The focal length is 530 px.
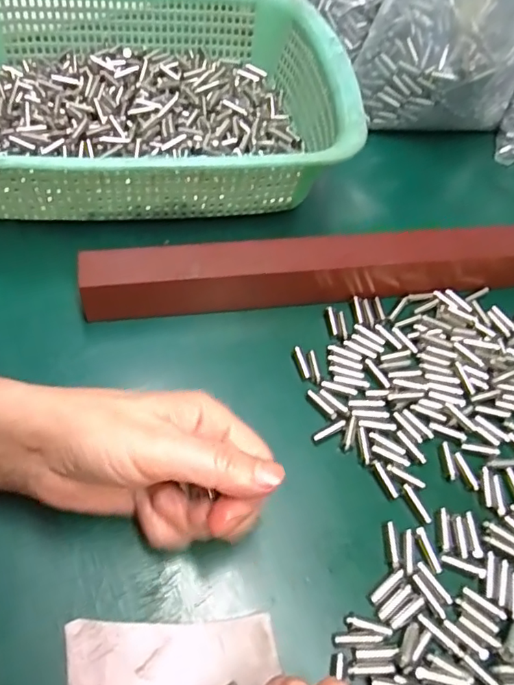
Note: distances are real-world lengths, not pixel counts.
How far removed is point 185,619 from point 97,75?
38.4cm

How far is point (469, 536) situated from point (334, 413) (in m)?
0.09

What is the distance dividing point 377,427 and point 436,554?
6.9cm

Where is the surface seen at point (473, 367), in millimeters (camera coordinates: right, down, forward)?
(132, 14, 337)

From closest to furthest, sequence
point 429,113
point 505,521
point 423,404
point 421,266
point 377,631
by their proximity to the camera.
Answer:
point 377,631 → point 505,521 → point 423,404 → point 421,266 → point 429,113

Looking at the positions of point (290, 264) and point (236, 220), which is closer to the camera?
point (290, 264)

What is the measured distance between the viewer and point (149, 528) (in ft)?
0.80

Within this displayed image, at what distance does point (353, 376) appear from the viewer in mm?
325

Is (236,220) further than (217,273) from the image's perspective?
Yes

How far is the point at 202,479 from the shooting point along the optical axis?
8.38 inches

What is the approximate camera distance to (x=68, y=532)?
0.26 meters

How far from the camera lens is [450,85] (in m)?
0.40

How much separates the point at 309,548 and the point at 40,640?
129 millimetres

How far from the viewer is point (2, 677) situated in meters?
0.23

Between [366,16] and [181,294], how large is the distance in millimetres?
319

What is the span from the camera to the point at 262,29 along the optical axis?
1.442ft

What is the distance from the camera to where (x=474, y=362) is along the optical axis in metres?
0.34

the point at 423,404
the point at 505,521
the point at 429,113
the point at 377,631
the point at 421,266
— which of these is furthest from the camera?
the point at 429,113

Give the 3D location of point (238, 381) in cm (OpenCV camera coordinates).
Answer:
(-1.1, 2.2, 31.9)

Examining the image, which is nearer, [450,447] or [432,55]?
[450,447]

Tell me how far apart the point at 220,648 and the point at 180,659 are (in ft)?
0.06

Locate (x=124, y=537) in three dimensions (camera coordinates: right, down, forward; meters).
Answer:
(-0.065, 0.094, 0.264)

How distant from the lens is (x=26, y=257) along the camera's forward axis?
13.46 inches
